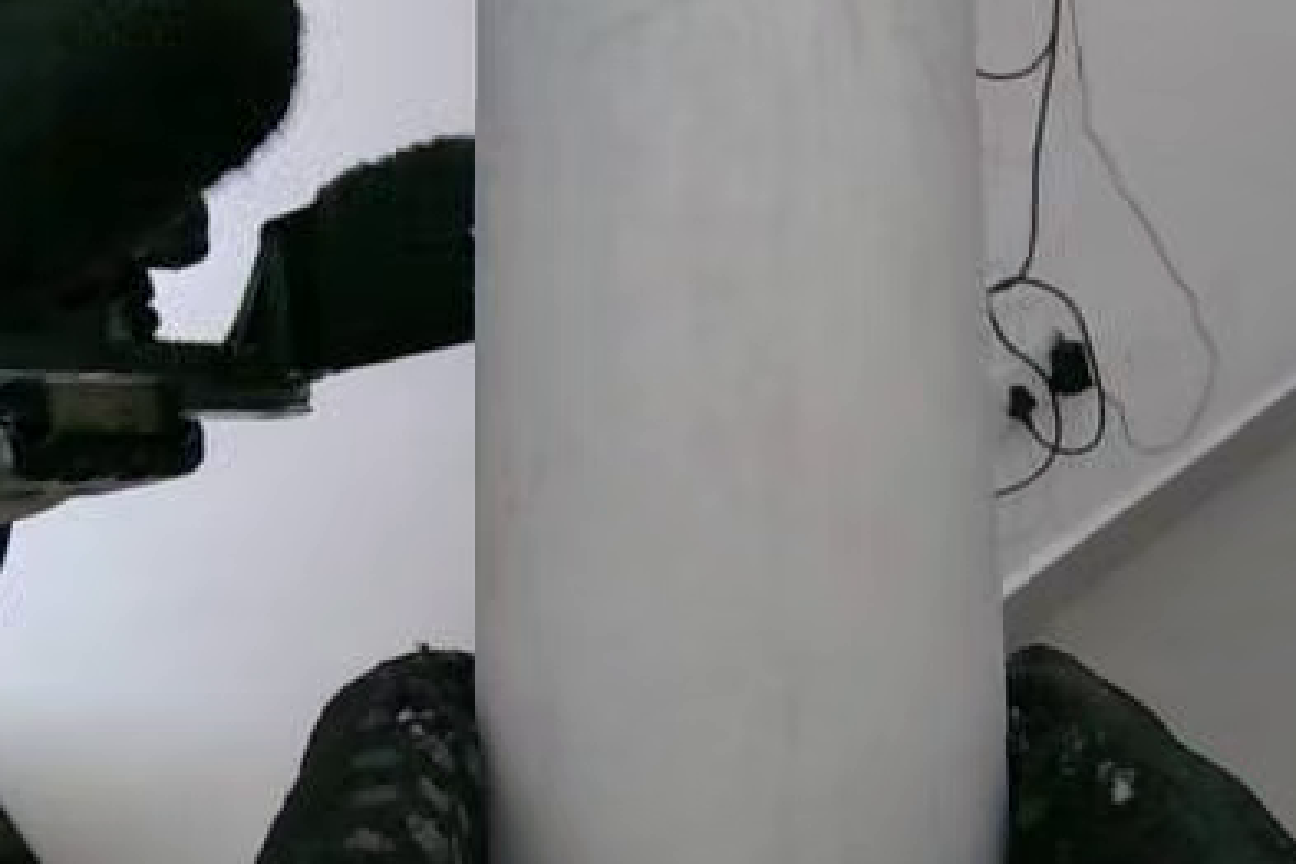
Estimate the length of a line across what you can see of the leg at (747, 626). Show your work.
Real size ≈ 3.3 cm
Endpoints: (476, 626), (1000, 626)
Size in pixels = 1000 - 476 = 524 px
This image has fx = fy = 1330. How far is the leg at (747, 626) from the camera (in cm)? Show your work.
Depth = focal length * real size / size in pixels = 1330 * 3.3 / 524 = 8.4 cm
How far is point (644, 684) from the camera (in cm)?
7.7
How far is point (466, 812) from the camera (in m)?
0.080
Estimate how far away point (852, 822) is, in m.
0.076
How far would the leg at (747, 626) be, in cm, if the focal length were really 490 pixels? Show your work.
Depth = focal length * real size / size in pixels = 490 * 3.3 / 524 = 3.1 cm
